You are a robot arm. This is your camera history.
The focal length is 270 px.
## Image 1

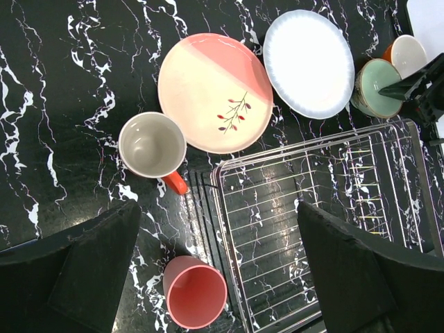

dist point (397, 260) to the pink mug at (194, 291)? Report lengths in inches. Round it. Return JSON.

{"estimate_in": 15}

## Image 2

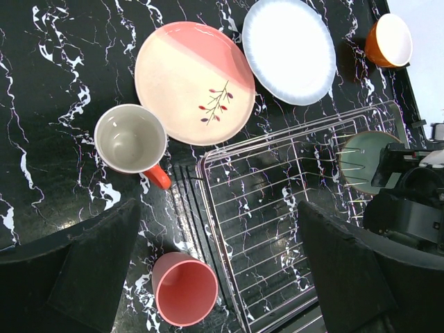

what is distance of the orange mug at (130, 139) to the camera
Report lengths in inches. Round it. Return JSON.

{"estimate_in": 16}

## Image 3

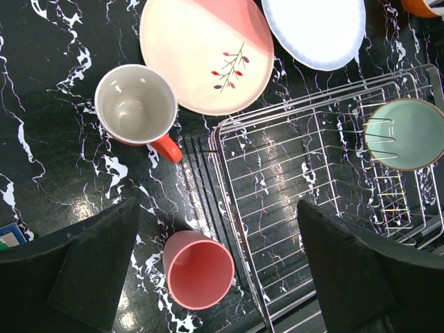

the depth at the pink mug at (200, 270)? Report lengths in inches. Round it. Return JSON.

{"estimate_in": 14}

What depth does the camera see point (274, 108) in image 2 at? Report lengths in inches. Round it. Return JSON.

{"estimate_in": 20}

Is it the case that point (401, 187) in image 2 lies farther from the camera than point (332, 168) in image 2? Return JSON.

{"estimate": false}

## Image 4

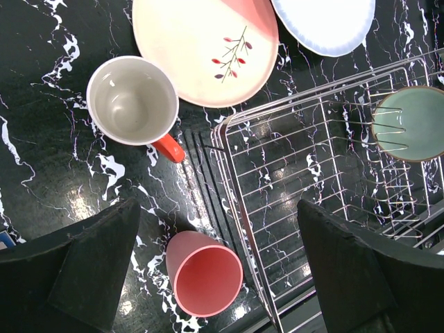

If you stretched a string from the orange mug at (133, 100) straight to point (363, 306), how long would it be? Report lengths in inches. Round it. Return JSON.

{"estimate_in": 13}

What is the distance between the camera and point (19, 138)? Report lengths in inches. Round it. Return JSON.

{"estimate_in": 12}

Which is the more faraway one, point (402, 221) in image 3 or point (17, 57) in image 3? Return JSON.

{"estimate": "point (402, 221) in image 3"}

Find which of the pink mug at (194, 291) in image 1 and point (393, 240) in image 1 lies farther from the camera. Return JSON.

{"estimate": "point (393, 240) in image 1"}

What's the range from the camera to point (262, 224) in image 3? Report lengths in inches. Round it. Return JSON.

{"estimate_in": 18}

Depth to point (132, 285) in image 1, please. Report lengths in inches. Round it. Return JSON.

{"estimate_in": 16}

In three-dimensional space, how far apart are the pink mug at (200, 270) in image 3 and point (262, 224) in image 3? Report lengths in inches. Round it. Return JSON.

{"estimate_in": 5}

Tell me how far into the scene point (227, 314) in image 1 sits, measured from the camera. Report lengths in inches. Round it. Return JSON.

{"estimate_in": 18}

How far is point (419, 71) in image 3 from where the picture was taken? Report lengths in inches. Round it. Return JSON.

{"estimate_in": 23}

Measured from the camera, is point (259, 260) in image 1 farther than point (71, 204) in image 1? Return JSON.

{"estimate": true}

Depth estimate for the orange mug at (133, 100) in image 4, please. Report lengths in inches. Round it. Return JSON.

{"estimate_in": 13}

